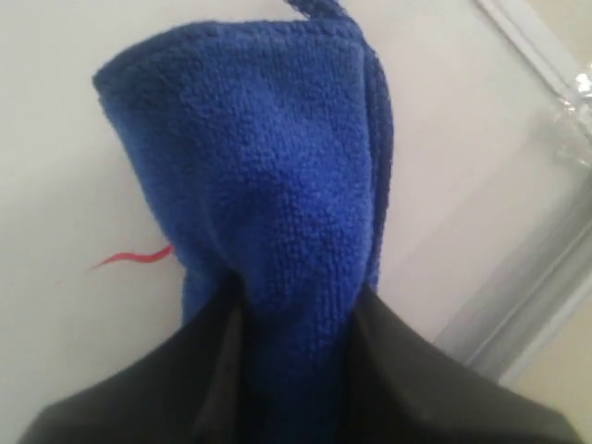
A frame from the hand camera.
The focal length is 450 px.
The estimated depth of the red marker at (134,258) from the camera is 5.8in.
The blue cloth at (269,194) has a depth from the camera of 3.7in.
As far as I can tell, pixel (357,237) is 4.0in from the camera.
From the blue cloth at (269,194) to the red marker at (134,258) it is 2.9in.
Pixel (408,143) has a depth from the camera of 6.4in.
The camera sees pixel (527,172) at a depth of 6.6in.
As the crow flies, pixel (521,247) to pixel (177,261) is 4.8in.
